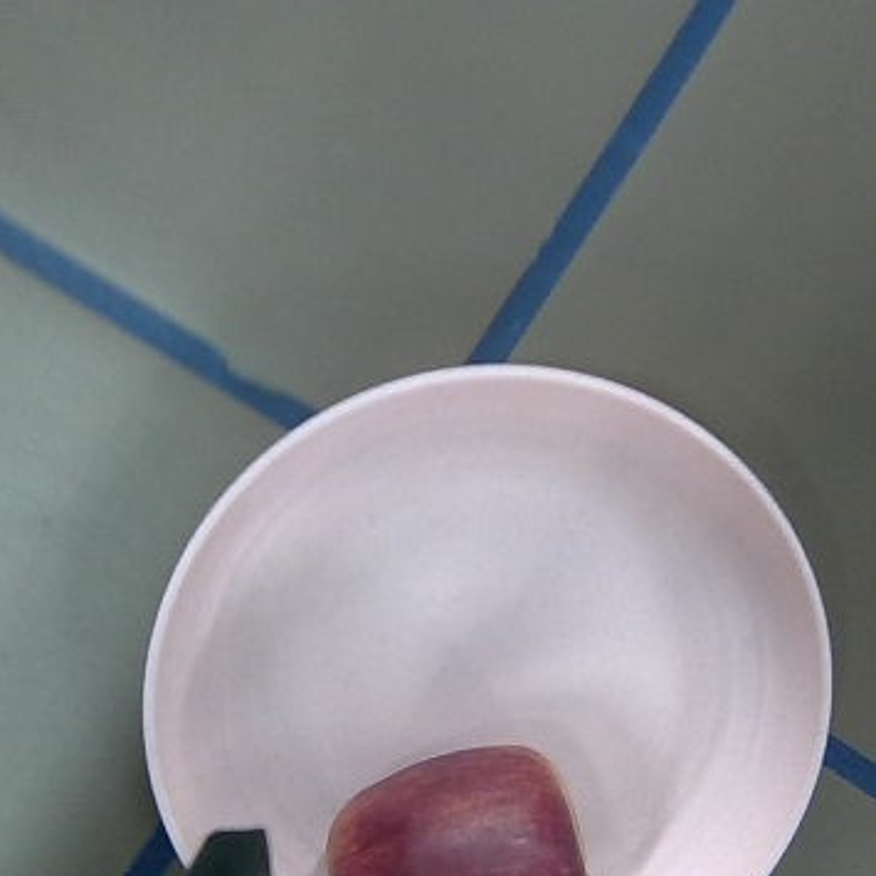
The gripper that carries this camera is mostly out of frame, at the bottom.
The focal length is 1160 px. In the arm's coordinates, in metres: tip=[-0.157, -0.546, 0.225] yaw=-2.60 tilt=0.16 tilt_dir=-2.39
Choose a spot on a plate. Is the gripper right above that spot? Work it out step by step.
Plate: at (487, 553)
Where the gripper would land: (483, 609)
Error right in the picture ≈ 0.002 m
Error up in the picture ≈ 0.016 m
Picture right, in the arm's axes = (cos(yaw), sin(yaw)) = (cos(-2.60), sin(-2.60)) = (-0.857, -0.516)
Picture up, in the arm's axes = (-sin(yaw), cos(yaw)) = (0.516, -0.857)
Move = error right * picture right + error up * picture up = 0.002 * (-0.857, -0.516) + 0.016 * (0.516, -0.857) = (0.007, -0.015) m
Target = tip + move = (-0.157, -0.546) + (0.007, -0.015) = (-0.150, -0.561) m
Distance to move = sqrt(0.007^2 + (-0.015)^2) = 0.017 m
Lined up (within 0.02 m)? 0.017 < 0.02, so yes
